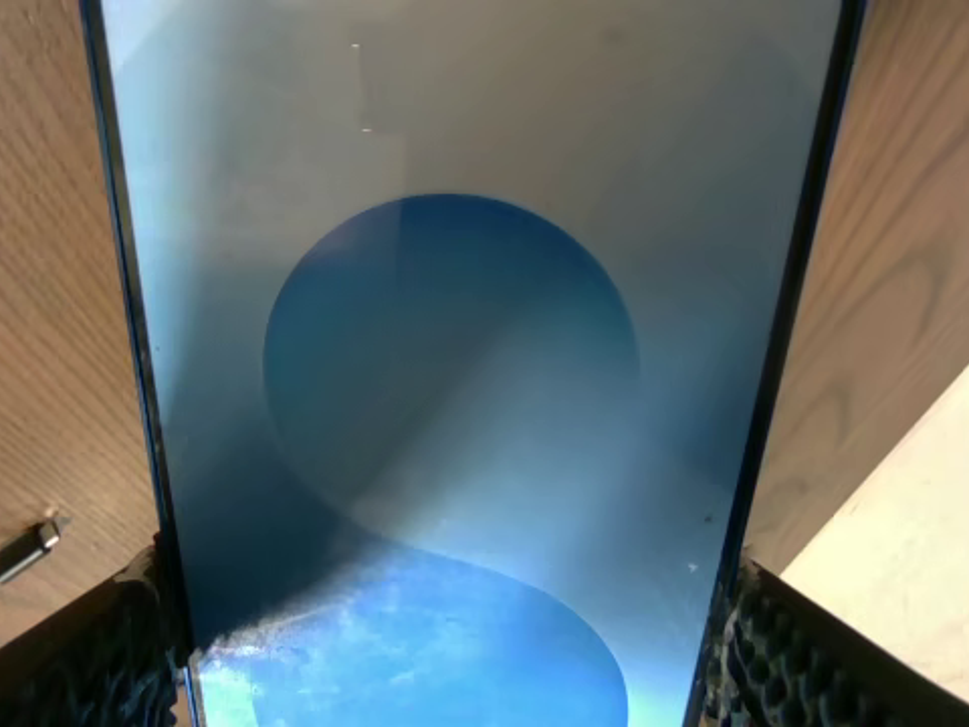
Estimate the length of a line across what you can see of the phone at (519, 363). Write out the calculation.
Actual size ≈ 7.8 cm
Endpoints: (136, 363), (782, 363)
Apparent size = 782 - 136 = 646 px
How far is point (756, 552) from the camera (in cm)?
62.2
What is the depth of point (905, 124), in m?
0.22
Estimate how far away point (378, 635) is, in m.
0.09
